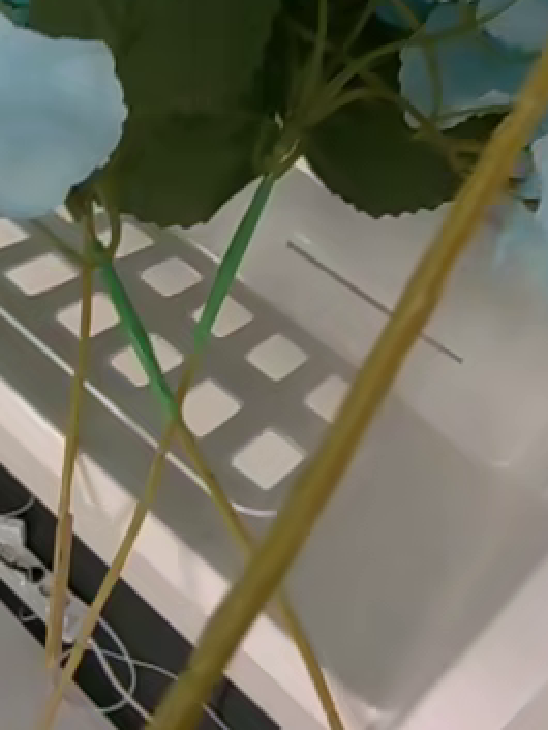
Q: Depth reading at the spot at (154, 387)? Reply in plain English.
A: Seen from the camera, the spot at (154, 387) lies at a depth of 23.6 cm.
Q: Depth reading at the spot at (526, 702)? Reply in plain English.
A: Seen from the camera, the spot at (526, 702) lies at a depth of 16.7 cm.
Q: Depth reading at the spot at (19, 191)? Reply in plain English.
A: Seen from the camera, the spot at (19, 191) lies at a depth of 13.0 cm.
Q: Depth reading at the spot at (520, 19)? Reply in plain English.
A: Seen from the camera, the spot at (520, 19) lies at a depth of 16.8 cm.
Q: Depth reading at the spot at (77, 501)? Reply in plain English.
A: Seen from the camera, the spot at (77, 501) lies at a depth of 23.8 cm.
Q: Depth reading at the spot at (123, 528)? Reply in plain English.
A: Seen from the camera, the spot at (123, 528) lies at a depth of 22.9 cm.
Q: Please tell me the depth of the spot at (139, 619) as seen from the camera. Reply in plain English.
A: Along the camera's viewing axis, the spot at (139, 619) is 167.2 cm out.
